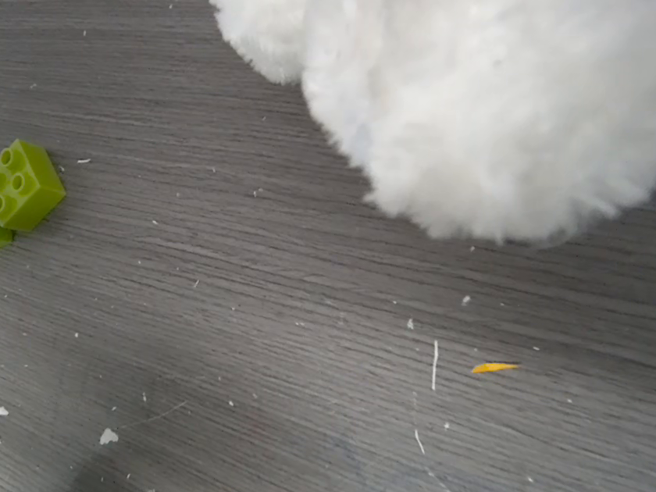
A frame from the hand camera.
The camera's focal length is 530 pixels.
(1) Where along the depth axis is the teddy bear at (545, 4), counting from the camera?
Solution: About 6.8 cm.
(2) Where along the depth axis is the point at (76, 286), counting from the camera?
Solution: About 25.6 cm.
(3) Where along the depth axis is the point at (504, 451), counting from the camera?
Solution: About 19.3 cm.
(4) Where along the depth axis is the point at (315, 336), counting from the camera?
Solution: About 21.6 cm.
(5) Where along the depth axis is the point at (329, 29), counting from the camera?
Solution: About 10.2 cm.
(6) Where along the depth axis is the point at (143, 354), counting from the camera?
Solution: About 24.0 cm.
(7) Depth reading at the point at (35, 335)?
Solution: About 26.1 cm.
